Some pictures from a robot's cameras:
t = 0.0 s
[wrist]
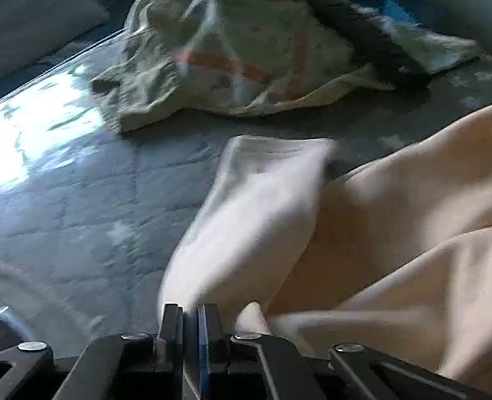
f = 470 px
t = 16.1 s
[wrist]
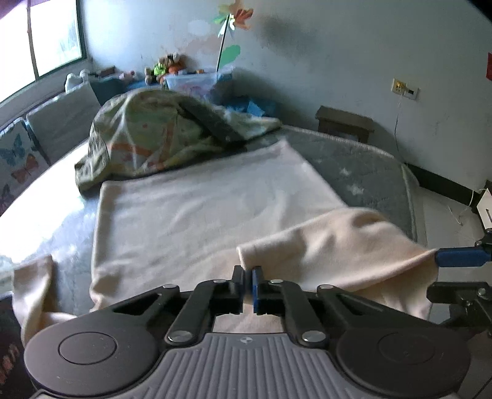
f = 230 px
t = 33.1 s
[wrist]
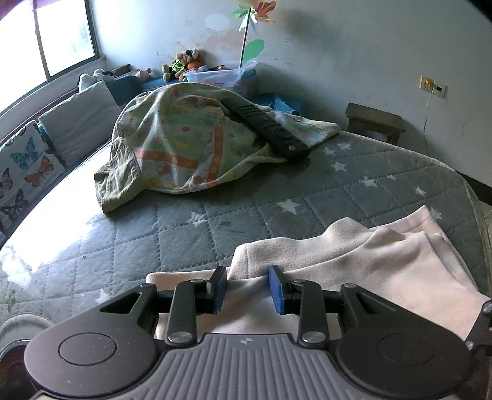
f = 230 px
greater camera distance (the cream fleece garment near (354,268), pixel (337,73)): Pixel (337,73).
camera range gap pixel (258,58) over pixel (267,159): 0.996 meters.
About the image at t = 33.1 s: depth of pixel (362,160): 0.286 meters.
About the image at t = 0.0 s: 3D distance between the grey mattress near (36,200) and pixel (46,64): 1.447 meters.
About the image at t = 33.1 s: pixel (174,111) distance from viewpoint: 0.269 meters.
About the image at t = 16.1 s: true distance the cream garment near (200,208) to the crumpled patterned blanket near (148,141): 0.154 meters.
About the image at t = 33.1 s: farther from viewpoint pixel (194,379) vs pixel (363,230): Pixel (363,230).
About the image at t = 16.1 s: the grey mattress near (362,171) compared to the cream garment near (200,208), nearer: The cream garment.
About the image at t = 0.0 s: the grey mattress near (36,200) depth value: 0.343 meters.
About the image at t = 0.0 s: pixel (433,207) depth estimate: 0.211 meters.
